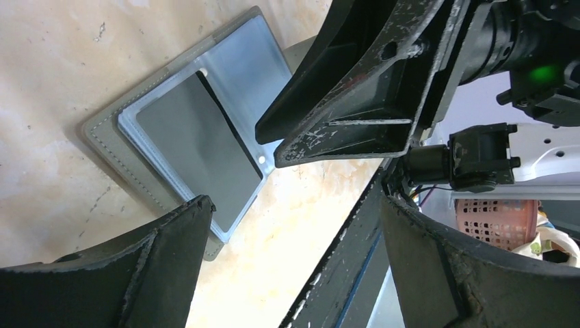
Estimate how far from the lens pixel 340,285 is.

0.309 m.

is pixel 358,262 further away than 0.7 m from cam
Write 1 for yes and 0 for no.

0

What is the depth value of pixel 94,23?

0.141 m.

Check which of pixel 282,146 and pixel 190,296 is farther from the camera.

Pixel 282,146.

Pixel 178,296: less than 0.3 m from camera? Write 1 for yes and 0 for no.

1

How far into the scene is pixel 277,288, counting from the camera?

0.234 m.

